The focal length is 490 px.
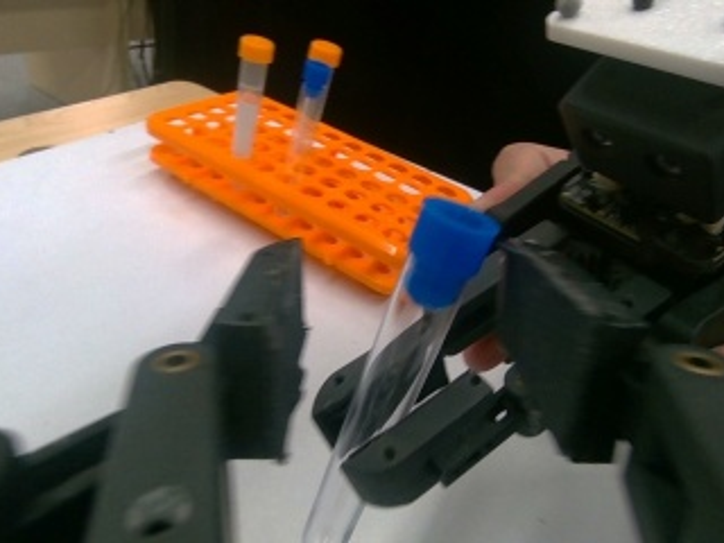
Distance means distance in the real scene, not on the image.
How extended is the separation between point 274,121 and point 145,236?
157mm

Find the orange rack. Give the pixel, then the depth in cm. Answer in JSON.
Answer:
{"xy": [326, 200], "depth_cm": 33.7}

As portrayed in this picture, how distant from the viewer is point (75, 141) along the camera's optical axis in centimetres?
45.1

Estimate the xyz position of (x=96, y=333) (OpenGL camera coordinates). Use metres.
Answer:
(-0.146, -0.034, -0.265)

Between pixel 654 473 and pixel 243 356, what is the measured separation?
0.060 metres

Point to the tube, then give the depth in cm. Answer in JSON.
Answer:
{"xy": [388, 360], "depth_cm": 11.1}

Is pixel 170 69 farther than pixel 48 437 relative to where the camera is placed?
Yes

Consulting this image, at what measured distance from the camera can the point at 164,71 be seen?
1364 millimetres

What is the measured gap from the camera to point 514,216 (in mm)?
148

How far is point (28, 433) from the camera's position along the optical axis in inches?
8.43

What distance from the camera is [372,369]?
0.373 ft

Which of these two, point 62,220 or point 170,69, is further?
point 170,69

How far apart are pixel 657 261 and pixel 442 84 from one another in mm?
991

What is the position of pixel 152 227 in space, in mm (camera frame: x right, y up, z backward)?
(-150, 32, -347)

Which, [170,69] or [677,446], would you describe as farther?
[170,69]

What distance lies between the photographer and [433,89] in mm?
1048

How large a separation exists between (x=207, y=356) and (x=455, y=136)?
105.6 cm

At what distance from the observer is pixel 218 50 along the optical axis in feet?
4.305

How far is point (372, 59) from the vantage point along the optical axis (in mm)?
1105
